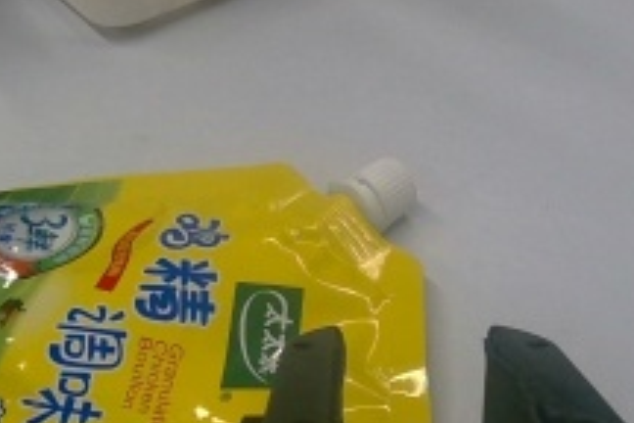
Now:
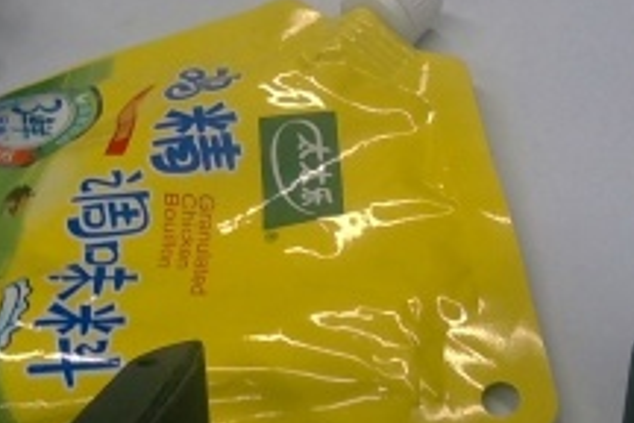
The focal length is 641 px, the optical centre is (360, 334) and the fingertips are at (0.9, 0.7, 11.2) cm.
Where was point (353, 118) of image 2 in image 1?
[318, 298]
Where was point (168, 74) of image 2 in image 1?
[167, 214]
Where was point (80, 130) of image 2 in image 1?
[78, 252]
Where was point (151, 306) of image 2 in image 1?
out of view
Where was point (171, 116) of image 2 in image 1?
[161, 263]
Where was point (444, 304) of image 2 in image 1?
out of view
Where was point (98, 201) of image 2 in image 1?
[80, 332]
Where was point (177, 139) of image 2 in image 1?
[162, 287]
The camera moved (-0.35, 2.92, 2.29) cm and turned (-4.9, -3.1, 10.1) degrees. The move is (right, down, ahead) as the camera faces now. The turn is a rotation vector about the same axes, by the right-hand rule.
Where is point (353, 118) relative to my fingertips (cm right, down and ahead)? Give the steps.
In image 1: (318, 298)
Lens distortion: small
Corrected for the turn = (318, 298) rotated by (4.9, 3.1, -10.1) degrees = (342, 248)
Parallax in y = 248 - 118 = 130 px
Pixels from centre = 248 - 334 = -86 px
Depth = (focal length * move down - pixels from centre * move ahead) / parallax = (641 * 2.92 - (-86) * 2.29) / 130 = (1871.72 - (-196.94)) / 130 = 2068.66 / 130 = 15.9 cm
Right of the camera = (x - centre x) * depth / focal length = (353 - 360) * 15.9 / 641 = -0.2 cm
Down from the camera = (y - centre y) * depth / focal length = (118 - 334) * 15.9 / 641 = -5.4 cm
Offset = (right, down, depth) - fingertips = (-0.2, -5.4, 15.9) - (0.9, 0.7, 11.2) = (-1.1, -6.1, 4.7) cm
Between the fingers? no
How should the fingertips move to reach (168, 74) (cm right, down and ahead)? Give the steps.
In image 1: (167, 214)
Lens distortion: small
Corrected for the turn = (167, 214) rotated by (4.9, 3.1, -10.1) degrees = (178, 192)
Parallax in y = 192 - 74 = 118 px
Pixels from centre = 192 - 334 = -142 px
Depth = (focal length * move down - pixels from centre * move ahead) / parallax = (641 * 2.92 - (-142) * 2.29) / 118 = (1871.72 - (-325.18)) / 118 = 2196.9 / 118 = 18.6 cm
Right of the camera = (x - centre x) * depth / focal length = (168 - 360) * 18.6 / 641 = -5.6 cm
Down from the camera = (y - centre y) * depth / focal length = (74 - 334) * 18.6 / 641 = -7.5 cm
Offset = (right, down, depth) - fingertips = (-5.6, -7.5, 18.6) - (0.9, 0.7, 11.2) = (-6.5, -8.2, 7.4) cm
Between the fingers? no
